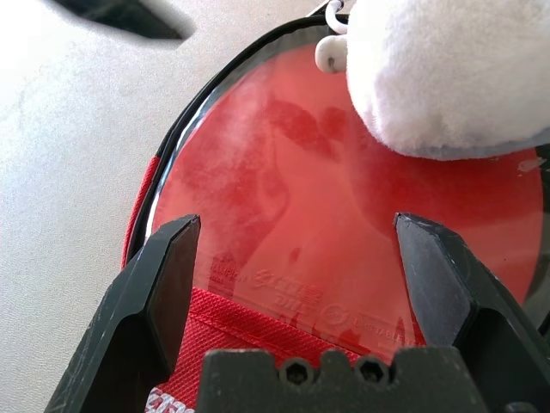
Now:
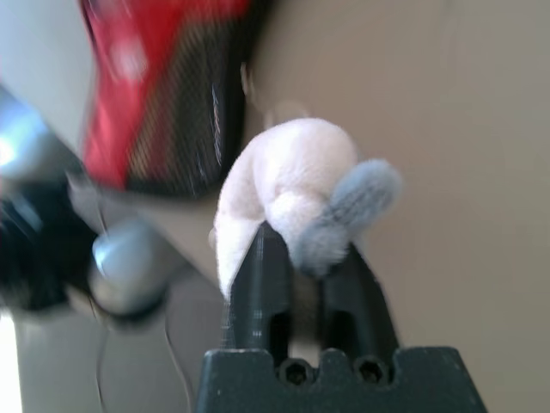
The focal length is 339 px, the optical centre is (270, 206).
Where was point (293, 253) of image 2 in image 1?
moved
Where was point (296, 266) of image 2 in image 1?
moved
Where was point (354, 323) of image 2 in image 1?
on the gripper
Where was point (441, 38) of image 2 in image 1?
out of view
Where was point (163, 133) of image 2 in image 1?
out of view
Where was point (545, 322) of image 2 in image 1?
out of view
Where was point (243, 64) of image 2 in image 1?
out of view
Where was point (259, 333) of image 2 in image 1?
on the gripper
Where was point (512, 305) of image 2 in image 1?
out of view
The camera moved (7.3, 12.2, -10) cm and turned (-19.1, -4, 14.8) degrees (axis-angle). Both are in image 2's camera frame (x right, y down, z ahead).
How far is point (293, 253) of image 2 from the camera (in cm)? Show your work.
In image 1: it moved, so can't triangulate
Depth by eye ≈ 9.4 cm
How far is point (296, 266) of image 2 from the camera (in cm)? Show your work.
In image 1: it moved, so can't triangulate
Depth by eye ≈ 9.3 cm
